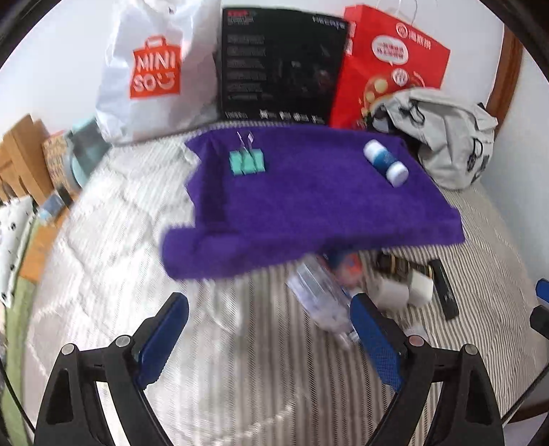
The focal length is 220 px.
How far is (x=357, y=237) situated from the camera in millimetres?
197

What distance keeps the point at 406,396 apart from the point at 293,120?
43.6cm

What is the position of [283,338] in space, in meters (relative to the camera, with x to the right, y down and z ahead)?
(0.008, 0.093, 0.160)

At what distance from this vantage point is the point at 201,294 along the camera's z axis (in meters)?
0.18

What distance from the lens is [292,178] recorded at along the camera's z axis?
0.925 ft

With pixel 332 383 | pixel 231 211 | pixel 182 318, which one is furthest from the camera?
pixel 231 211

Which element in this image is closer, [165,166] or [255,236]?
[255,236]

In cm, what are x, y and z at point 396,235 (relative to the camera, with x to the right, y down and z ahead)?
(12.9, 1.2, 20.7)

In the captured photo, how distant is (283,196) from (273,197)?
0.040ft

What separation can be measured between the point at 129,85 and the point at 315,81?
0.32 meters

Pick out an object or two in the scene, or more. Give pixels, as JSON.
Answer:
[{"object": "clear bottle", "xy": [322, 294]}]

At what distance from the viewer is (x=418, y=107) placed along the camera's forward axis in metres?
0.27

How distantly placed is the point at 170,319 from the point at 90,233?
0.23 m

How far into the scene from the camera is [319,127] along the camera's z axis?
12.85 inches

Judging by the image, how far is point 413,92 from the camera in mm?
269

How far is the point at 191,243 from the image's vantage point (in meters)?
0.16

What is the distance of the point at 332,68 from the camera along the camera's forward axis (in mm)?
311

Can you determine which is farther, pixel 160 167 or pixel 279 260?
pixel 160 167
